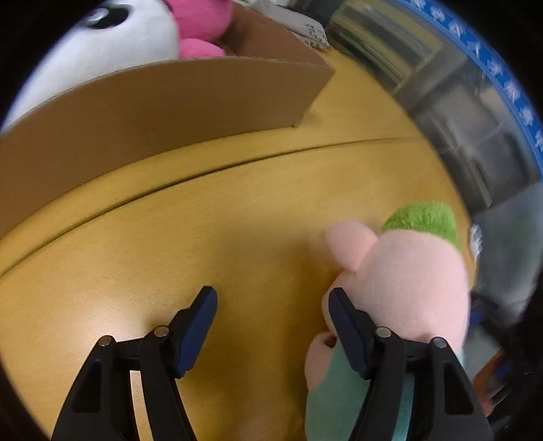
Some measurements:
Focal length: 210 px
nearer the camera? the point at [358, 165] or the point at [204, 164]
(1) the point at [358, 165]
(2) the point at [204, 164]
2
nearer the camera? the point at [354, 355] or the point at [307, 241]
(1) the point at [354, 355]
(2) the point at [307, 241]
1
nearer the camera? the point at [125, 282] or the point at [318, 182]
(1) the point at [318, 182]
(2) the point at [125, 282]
2
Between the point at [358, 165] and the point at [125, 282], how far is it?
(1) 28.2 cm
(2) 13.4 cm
1
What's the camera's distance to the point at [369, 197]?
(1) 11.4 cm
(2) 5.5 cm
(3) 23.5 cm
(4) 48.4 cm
3
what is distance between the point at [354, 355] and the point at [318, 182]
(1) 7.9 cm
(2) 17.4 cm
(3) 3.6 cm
2
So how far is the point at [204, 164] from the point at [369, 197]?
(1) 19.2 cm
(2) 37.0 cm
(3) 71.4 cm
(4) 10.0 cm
1
